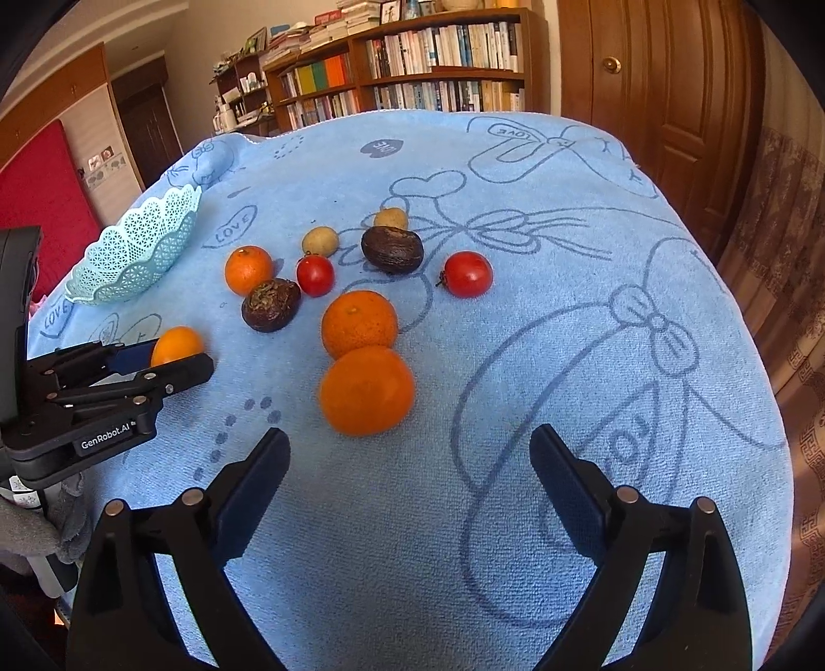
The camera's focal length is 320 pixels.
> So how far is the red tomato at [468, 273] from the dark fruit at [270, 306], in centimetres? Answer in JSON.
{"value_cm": 11.8}
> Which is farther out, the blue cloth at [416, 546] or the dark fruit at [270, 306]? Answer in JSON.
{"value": "dark fruit"}
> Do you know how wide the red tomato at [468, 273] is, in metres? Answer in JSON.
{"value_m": 0.029}
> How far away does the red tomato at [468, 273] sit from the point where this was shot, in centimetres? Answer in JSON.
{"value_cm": 17.2}
